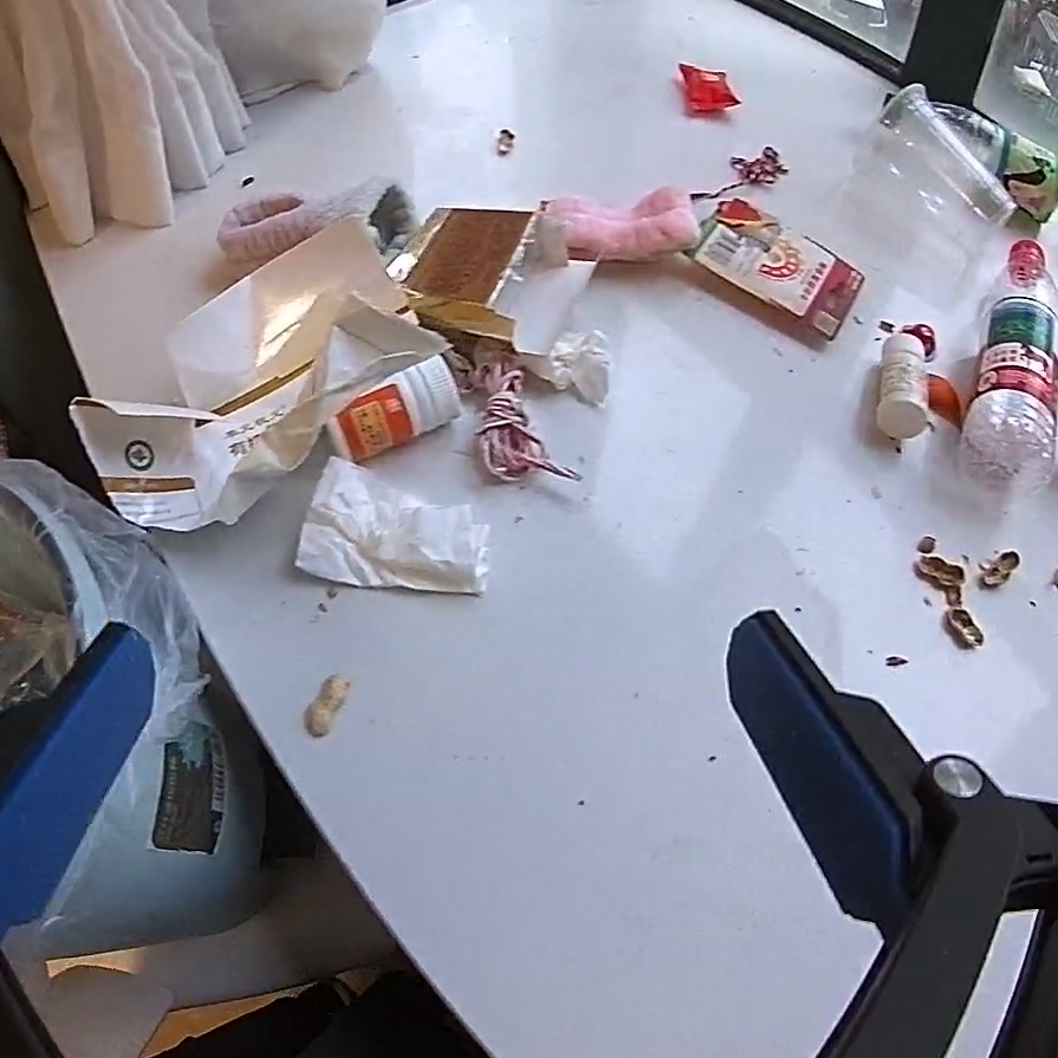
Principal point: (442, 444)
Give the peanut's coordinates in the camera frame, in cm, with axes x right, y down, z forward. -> (-5.0, 12.6, 31.7)
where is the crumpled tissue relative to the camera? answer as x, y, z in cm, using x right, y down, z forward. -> (-2.1, 5.1, 34.8)
